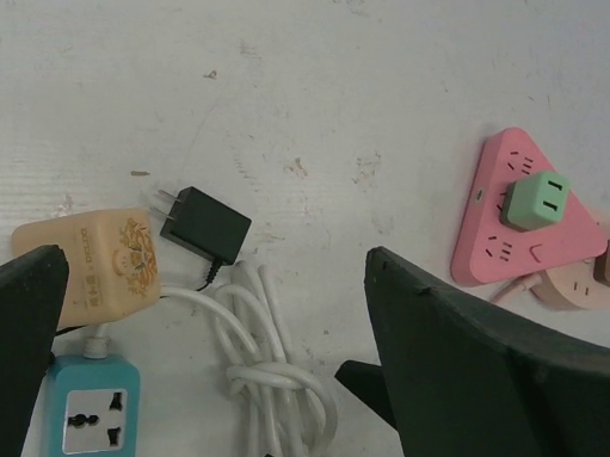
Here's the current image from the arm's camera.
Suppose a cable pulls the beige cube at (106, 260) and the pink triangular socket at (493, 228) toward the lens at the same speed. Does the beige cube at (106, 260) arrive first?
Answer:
yes
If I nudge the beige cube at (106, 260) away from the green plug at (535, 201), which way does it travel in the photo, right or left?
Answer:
left
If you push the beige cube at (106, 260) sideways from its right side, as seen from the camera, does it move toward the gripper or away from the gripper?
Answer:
away from the gripper
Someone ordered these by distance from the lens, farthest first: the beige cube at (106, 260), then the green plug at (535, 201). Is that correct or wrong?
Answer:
wrong
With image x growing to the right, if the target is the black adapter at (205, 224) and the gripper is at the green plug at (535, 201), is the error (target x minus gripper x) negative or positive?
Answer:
negative
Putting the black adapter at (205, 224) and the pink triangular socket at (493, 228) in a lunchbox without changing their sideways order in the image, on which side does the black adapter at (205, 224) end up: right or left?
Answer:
left
